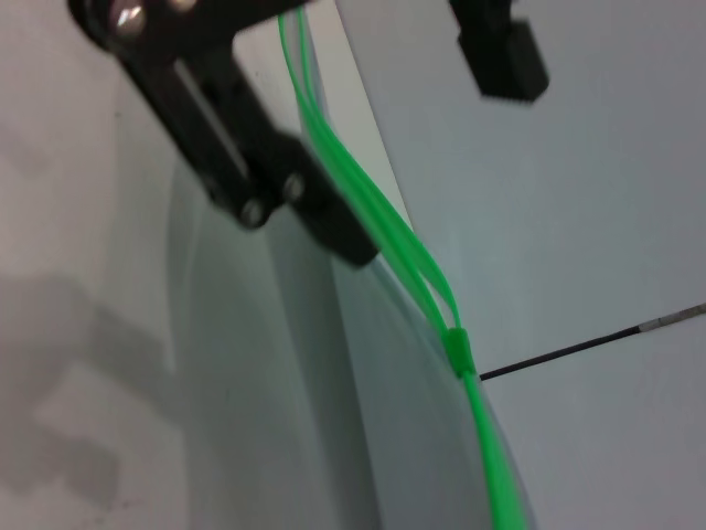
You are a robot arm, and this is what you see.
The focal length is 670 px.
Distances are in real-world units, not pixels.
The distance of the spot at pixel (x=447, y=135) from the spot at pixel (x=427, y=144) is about 0.016 metres.
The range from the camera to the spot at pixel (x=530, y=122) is 0.428 metres.
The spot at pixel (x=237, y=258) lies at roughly 0.334 metres from the camera.
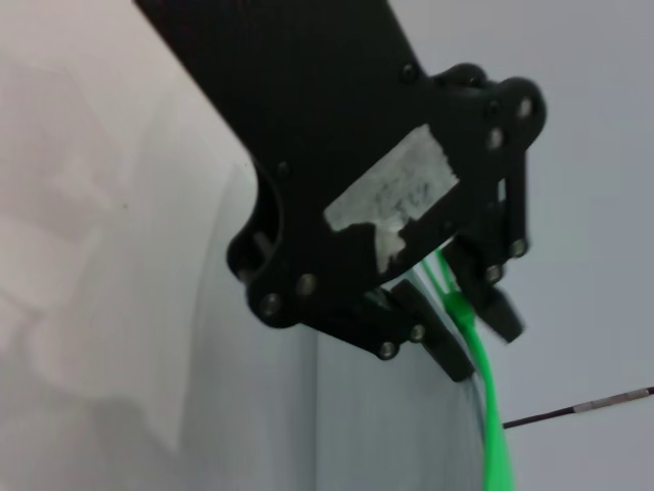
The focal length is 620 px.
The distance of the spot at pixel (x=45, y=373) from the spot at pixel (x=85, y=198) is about 0.092 metres.
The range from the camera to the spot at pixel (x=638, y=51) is 0.408 metres.
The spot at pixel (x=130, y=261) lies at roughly 0.321 metres from the camera.
